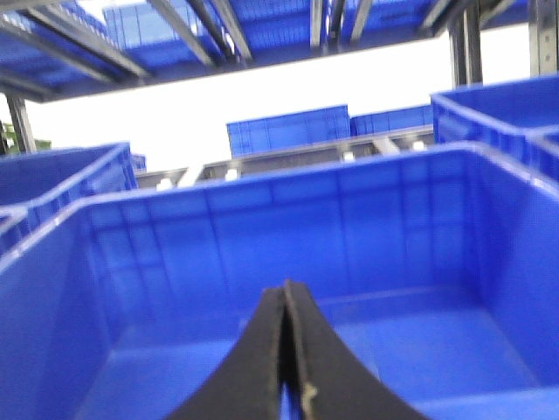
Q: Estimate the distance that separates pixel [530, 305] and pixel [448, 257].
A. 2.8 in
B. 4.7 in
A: B
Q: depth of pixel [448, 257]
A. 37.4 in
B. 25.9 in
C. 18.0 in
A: C
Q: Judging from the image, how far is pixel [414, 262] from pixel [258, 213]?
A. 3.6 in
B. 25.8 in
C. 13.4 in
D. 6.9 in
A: D
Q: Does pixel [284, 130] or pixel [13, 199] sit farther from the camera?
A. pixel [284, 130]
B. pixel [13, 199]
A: A
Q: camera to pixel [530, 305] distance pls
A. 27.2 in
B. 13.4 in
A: B
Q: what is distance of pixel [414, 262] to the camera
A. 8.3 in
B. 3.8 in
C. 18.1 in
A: C
